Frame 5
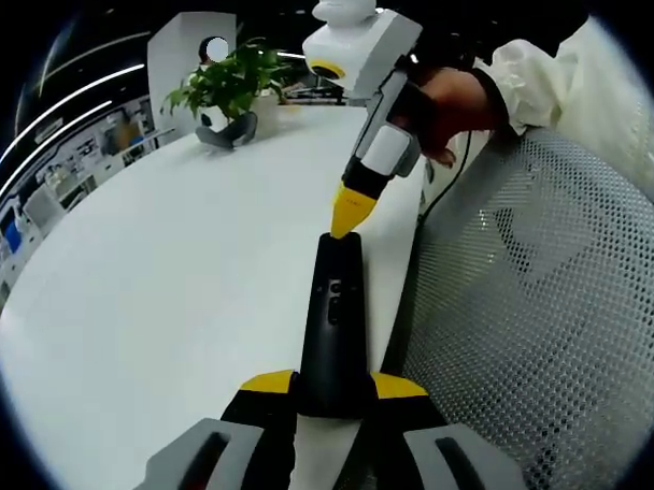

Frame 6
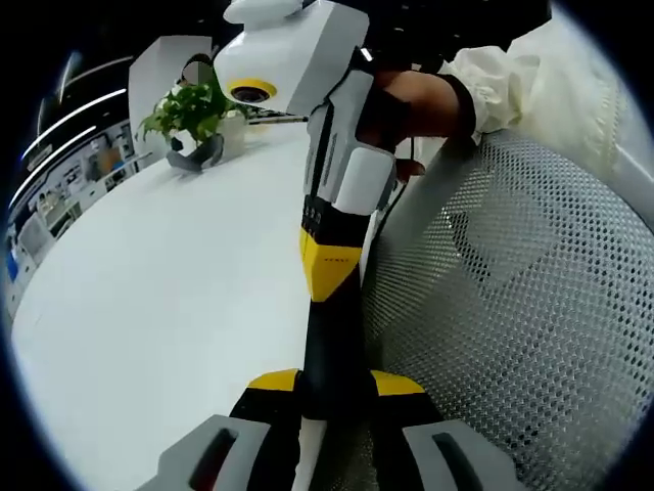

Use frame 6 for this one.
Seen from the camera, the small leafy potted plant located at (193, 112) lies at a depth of 390 mm.
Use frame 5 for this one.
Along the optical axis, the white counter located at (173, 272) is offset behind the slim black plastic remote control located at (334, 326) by 71 mm.
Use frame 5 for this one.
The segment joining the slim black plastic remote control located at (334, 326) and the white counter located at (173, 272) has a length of 175 mm.
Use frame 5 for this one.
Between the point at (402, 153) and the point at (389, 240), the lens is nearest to the point at (402, 153).
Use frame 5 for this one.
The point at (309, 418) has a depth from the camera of 96 mm.
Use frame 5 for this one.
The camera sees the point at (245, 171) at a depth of 380 mm.
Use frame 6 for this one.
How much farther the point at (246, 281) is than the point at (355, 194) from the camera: 92 mm.
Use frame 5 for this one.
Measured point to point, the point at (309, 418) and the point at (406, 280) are 140 mm apart.
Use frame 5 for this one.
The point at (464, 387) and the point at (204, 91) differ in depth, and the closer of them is the point at (464, 387).
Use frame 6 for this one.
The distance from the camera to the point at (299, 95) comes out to 95 mm.
